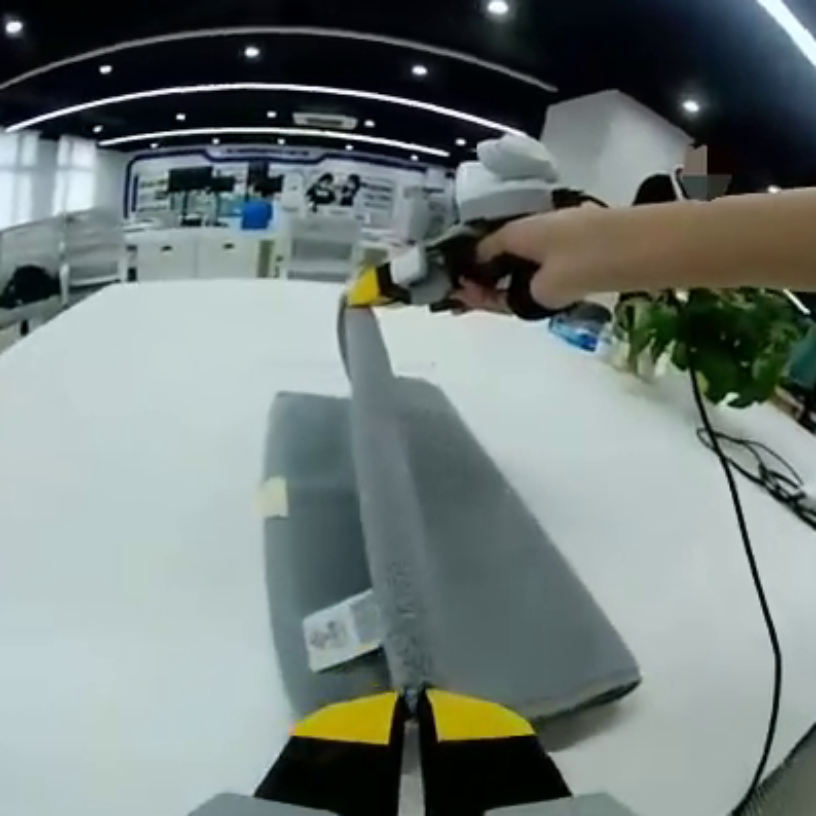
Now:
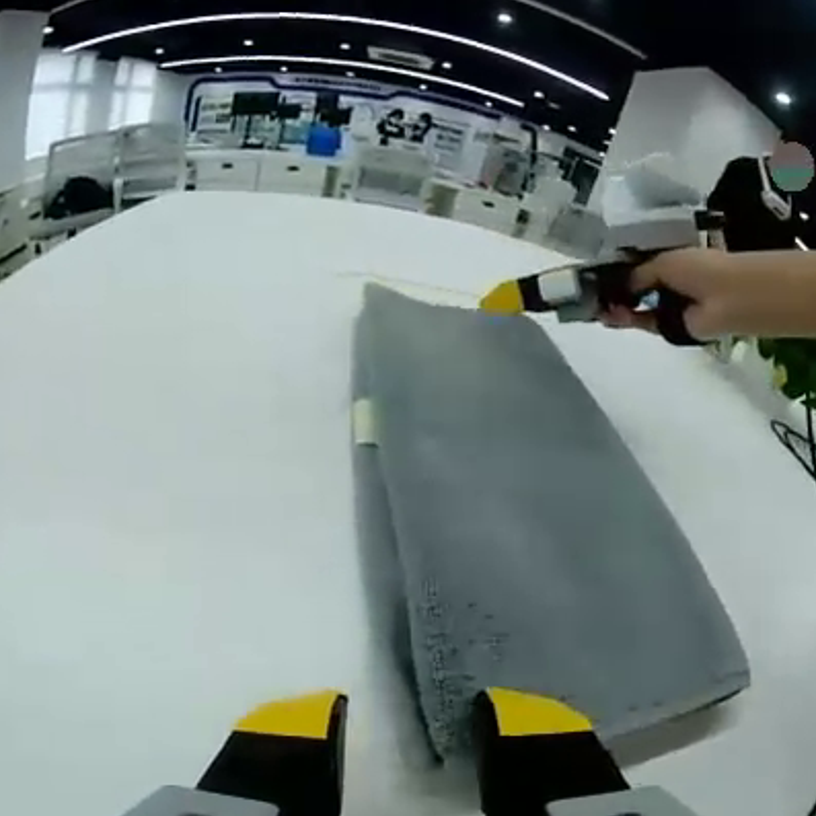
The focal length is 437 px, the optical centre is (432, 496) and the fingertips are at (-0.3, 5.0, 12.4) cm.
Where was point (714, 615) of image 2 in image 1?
[597, 628]
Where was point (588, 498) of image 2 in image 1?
[464, 537]
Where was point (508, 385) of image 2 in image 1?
[399, 449]
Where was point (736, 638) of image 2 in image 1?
[622, 644]
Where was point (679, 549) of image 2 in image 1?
[561, 574]
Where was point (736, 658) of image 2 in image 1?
[620, 661]
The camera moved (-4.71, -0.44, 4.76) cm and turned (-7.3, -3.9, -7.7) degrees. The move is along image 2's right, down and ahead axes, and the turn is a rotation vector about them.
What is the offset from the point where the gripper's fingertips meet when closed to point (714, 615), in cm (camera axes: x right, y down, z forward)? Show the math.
In image 1: (597, 628)
Lens distortion: too large to triangulate
Depth ~ 17.6 cm
Right of the camera ~ 13.9 cm
Down from the camera ~ 5.8 cm
From the fingertips = (right, down, depth) - fingertips = (13.9, 5.8, 17.6) - (-0.3, 5.0, 12.4) = (14.2, 0.8, 5.2) cm
Between the fingers? no
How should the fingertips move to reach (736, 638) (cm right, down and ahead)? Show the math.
In image 1: (622, 644)
Lens distortion: too large to triangulate
Depth ~ 16.7 cm
Right of the camera ~ 14.9 cm
Down from the camera ~ 6.9 cm
From the fingertips = (right, down, depth) - fingertips = (14.9, 6.9, 16.7) - (-0.3, 5.0, 12.4) = (15.2, 1.9, 4.3) cm
Between the fingers? no
